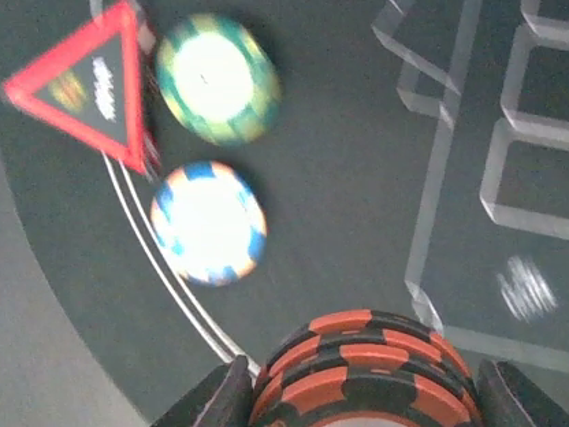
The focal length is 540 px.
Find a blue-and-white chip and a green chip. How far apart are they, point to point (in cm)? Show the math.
Blue-and-white chip: at (207, 221), depth: about 20.1 cm
Green chip: at (219, 78), depth: about 19.3 cm
Offset across the image: about 5.2 cm
Depth offset = 20.1 - 19.3 = 0.8 cm
Straight-line distance = sqrt(offset across the image^2 + depth offset^2) = sqrt(5.2^2 + 0.8^2) = 5.3 cm
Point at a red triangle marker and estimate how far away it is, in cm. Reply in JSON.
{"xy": [82, 85], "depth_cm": 20.3}
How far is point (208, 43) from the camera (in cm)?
19.3
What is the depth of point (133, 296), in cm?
21.8
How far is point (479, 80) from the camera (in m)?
0.199
